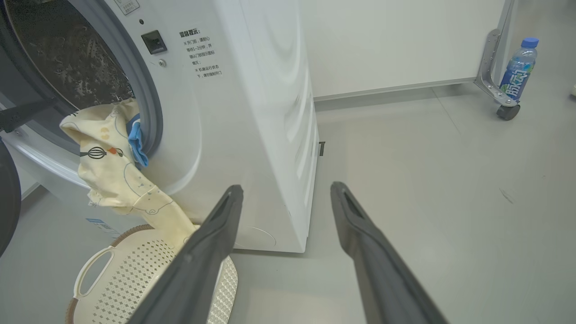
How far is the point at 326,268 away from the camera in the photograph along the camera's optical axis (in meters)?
0.46

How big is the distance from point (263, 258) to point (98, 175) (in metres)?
0.36

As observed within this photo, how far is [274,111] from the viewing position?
1.049 feet

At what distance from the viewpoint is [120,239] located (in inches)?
18.95

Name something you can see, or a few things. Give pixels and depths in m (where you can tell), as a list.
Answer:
- caster (504, 110): 0.645 m
- blue-capped water bottle (519, 67)
- basket (117, 288): 0.470 m

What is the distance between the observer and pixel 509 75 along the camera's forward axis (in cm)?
66.6

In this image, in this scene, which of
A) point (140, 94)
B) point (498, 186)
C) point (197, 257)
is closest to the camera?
point (197, 257)

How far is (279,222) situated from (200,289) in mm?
354

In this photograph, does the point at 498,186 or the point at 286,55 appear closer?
the point at 286,55

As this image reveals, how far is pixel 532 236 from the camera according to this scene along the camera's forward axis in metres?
0.41

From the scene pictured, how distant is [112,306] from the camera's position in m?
0.46

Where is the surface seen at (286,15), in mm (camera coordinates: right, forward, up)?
(-3, 394, 260)

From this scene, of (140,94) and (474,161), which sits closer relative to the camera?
(140,94)

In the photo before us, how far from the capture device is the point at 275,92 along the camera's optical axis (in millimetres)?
326

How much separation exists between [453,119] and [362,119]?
11.33 inches

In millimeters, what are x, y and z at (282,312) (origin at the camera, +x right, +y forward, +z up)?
(-12, 424, -299)

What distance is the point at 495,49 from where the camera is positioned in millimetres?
672

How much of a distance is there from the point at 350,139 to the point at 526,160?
0.46 m
